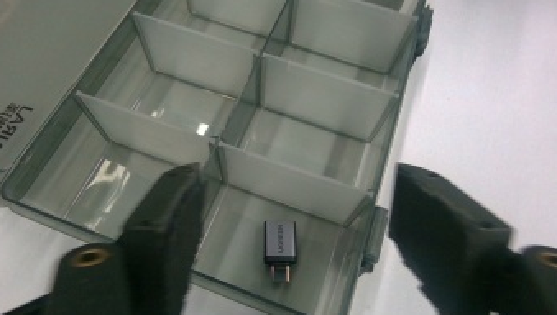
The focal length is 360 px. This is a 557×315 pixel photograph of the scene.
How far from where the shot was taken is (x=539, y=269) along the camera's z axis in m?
0.063

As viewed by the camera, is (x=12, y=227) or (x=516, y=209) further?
(x=516, y=209)

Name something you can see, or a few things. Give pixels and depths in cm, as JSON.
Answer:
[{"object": "box", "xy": [199, 54], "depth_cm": 17.5}, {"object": "small grey plug adapter", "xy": [280, 243], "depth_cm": 15.7}]

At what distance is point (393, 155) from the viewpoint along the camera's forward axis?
0.192m

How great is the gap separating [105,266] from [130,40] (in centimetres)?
14.0

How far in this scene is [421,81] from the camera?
0.215m

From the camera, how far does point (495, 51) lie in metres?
0.230

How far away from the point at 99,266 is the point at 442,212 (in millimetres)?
69

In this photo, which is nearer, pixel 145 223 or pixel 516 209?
pixel 145 223

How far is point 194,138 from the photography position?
14.2cm

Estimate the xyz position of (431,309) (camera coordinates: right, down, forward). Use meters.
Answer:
(0.068, 0.068, 0.159)

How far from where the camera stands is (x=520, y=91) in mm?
218

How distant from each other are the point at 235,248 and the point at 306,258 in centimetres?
3.3

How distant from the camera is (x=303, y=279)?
0.521ft

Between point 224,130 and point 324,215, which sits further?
point 324,215

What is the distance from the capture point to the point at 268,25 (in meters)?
0.209

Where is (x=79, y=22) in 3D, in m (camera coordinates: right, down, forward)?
(-0.120, -0.081, 0.211)

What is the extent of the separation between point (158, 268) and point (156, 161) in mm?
118
